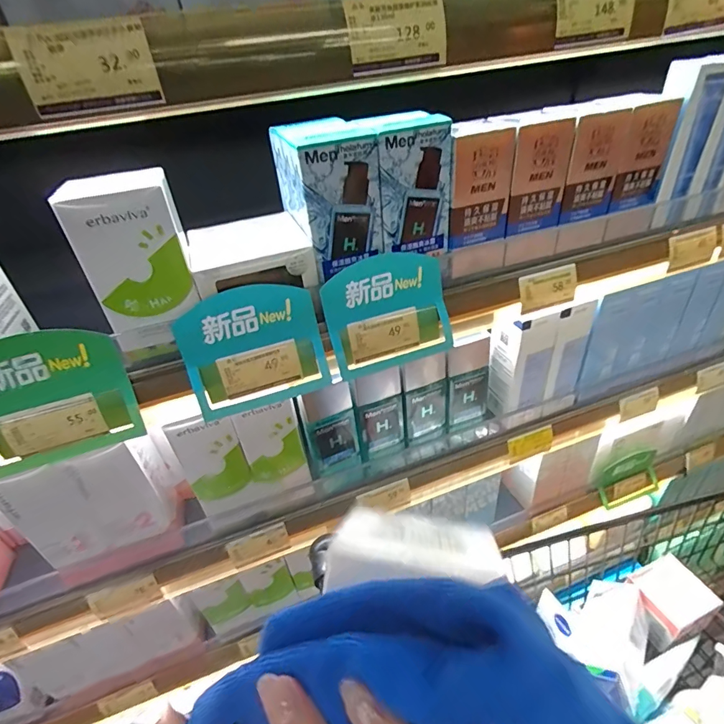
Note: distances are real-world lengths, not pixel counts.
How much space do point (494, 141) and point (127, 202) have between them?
0.28 meters

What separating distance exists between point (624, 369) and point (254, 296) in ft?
1.60

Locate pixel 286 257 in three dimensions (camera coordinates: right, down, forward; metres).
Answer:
(-0.059, -0.082, 0.336)

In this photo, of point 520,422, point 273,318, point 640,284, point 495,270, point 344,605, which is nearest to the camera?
point 344,605

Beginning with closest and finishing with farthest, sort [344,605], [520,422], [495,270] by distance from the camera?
[344,605]
[495,270]
[520,422]

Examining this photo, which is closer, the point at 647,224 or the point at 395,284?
the point at 395,284

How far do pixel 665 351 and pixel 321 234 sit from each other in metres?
0.51

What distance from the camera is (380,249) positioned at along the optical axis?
36.5cm

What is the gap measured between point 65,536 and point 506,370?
1.585 feet

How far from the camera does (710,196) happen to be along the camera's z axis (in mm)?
448

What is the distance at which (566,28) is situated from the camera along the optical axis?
0.30 m

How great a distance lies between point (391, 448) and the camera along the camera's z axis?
497mm

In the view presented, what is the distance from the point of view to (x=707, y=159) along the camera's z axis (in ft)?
1.39

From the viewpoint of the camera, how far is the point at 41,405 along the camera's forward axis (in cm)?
31.6

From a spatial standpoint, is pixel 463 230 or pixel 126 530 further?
pixel 126 530

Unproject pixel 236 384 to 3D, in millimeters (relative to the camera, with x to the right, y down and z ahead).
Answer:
(-104, 19, 356)

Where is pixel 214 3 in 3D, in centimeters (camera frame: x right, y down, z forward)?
(-8.9, -21.7, 25.9)

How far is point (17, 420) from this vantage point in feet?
1.03

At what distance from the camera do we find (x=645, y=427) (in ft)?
2.22

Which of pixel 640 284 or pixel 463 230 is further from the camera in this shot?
pixel 640 284

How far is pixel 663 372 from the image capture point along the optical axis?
0.59m

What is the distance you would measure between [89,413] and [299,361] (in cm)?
16.3

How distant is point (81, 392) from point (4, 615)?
0.890 ft
